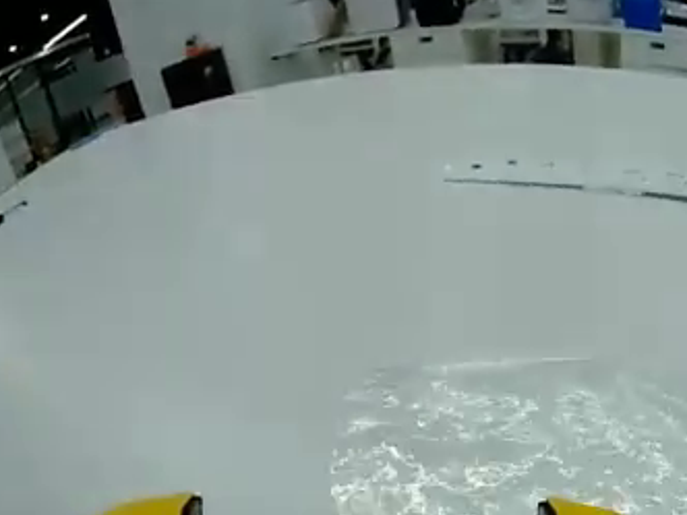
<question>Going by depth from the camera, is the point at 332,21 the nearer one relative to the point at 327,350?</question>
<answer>no</answer>
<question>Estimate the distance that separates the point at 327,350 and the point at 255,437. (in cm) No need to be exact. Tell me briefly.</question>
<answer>About 6cm apart.</answer>
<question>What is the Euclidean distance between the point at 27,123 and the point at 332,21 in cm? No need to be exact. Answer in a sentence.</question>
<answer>My estimate is 475cm.</answer>
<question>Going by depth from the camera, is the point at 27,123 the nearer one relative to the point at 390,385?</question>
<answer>no</answer>
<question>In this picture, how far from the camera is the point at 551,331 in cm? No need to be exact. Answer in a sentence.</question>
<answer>I'd estimate 21cm.</answer>
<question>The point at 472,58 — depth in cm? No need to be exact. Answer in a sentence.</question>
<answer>It's roughly 198cm from the lens.</answer>
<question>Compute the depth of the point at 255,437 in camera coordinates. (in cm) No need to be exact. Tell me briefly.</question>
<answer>Depth: 20cm.</answer>
